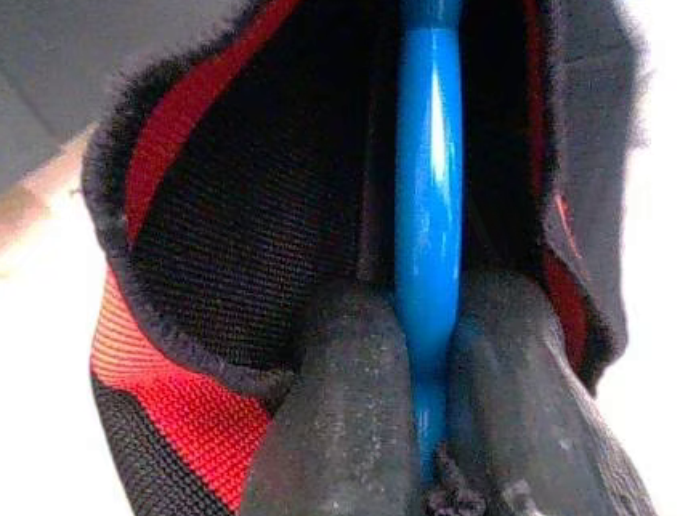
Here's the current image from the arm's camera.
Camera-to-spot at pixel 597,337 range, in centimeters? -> 9.3 cm.
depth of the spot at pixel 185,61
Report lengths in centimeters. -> 6.8 cm.
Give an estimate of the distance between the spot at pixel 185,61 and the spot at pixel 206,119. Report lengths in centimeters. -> 1.9 cm.
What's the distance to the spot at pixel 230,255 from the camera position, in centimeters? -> 9.6 cm.
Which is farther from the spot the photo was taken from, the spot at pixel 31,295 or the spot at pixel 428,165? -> The spot at pixel 31,295.
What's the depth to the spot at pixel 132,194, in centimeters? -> 7.4 cm.
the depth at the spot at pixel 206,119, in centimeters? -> 8.7 cm.
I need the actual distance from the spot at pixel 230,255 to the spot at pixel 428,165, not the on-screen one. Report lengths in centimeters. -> 3.2 cm.
